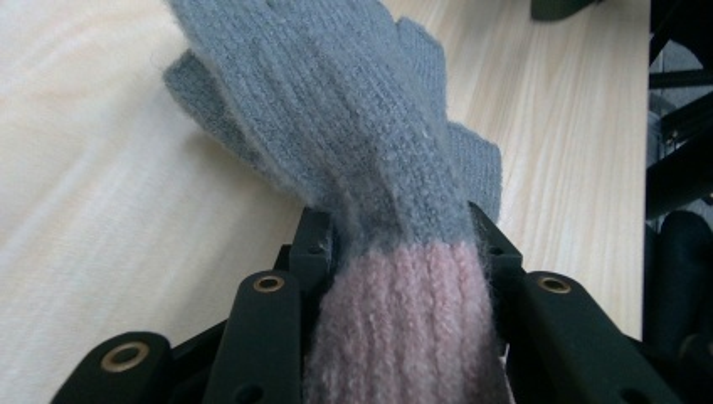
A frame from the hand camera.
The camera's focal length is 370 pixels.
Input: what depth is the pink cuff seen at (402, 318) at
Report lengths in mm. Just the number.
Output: 65
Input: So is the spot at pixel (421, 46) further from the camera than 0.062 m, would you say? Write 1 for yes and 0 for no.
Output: 1
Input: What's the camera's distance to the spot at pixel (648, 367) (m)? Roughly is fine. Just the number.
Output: 0.05
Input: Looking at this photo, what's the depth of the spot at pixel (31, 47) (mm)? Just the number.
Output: 124
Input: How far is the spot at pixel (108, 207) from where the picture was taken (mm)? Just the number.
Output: 114
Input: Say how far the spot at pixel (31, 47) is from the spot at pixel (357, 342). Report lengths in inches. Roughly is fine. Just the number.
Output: 6
